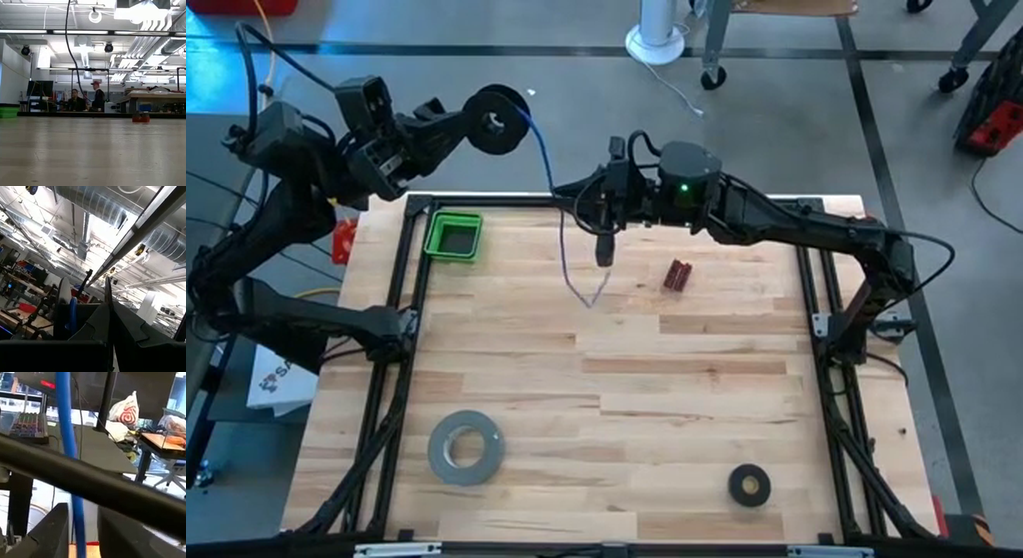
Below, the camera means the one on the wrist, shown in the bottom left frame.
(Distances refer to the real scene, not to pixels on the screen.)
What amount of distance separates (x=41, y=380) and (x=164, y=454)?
132.3cm

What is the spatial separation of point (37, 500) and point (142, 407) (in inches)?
71.50

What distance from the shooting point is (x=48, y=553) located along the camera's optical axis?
2.43 inches

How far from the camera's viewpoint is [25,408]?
2803 millimetres

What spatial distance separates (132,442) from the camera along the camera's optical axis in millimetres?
2942

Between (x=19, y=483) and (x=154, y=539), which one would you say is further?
(x=19, y=483)

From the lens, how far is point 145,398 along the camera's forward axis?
10.671ft

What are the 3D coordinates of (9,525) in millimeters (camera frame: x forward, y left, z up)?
(710, 246, -177)

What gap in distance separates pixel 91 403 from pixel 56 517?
3.035m

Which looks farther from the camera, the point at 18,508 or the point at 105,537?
the point at 18,508

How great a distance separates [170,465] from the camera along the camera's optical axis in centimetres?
318.2

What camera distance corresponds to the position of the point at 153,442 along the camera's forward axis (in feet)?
7.045

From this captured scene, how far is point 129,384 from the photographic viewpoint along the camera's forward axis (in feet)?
10.344

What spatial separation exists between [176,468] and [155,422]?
2.153 feet

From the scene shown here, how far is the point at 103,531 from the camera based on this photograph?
0.309 ft

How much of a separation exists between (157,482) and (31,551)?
11.148 feet

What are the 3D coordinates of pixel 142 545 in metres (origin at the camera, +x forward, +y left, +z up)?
(0.069, -0.013, -0.022)

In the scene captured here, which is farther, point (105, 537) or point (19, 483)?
point (19, 483)

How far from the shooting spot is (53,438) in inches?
37.22

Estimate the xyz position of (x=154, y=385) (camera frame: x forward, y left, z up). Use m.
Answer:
(3.228, -0.747, 0.982)

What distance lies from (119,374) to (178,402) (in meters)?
0.955
